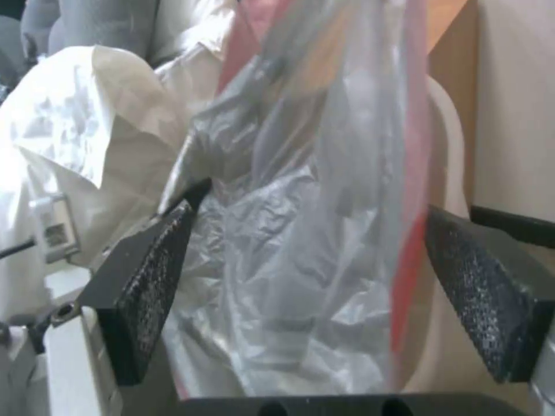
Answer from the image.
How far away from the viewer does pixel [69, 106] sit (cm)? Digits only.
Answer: 32.7
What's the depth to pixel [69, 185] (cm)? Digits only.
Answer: 35.3
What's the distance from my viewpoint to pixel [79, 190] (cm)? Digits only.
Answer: 35.5
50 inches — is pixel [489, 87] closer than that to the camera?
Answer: Yes.
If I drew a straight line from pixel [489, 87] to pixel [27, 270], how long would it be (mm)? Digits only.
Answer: 809
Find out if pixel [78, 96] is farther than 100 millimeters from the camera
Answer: Yes.
